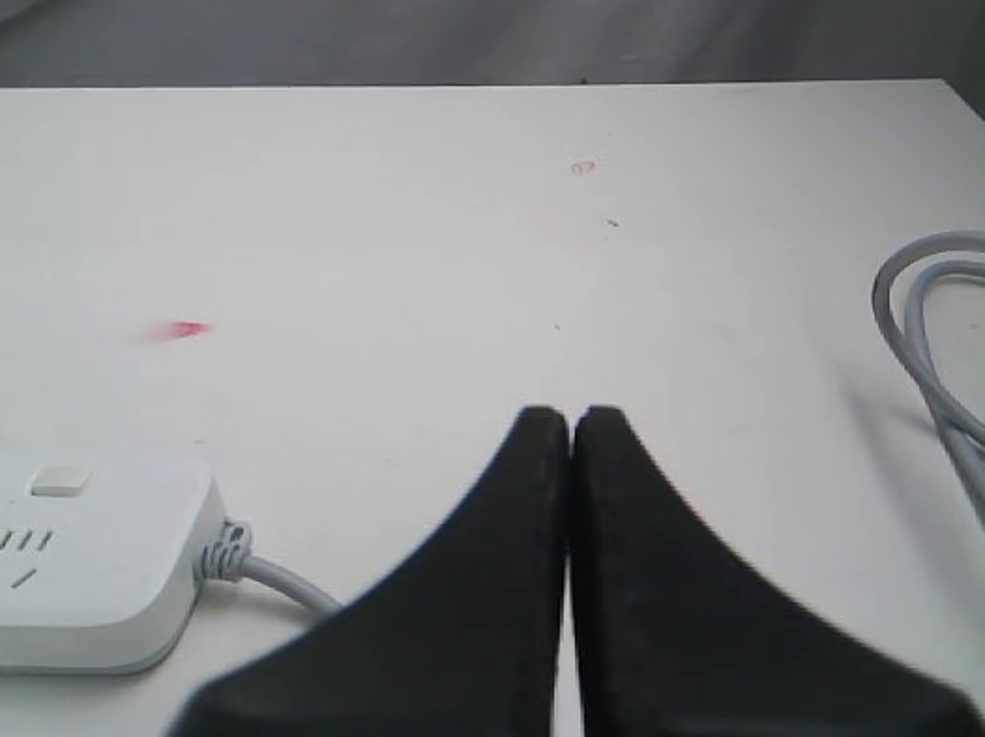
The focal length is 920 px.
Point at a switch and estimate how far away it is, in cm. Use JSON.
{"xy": [55, 479], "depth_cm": 31.5}
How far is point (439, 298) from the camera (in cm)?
45.4
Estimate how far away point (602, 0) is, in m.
0.93
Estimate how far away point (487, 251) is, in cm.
49.0
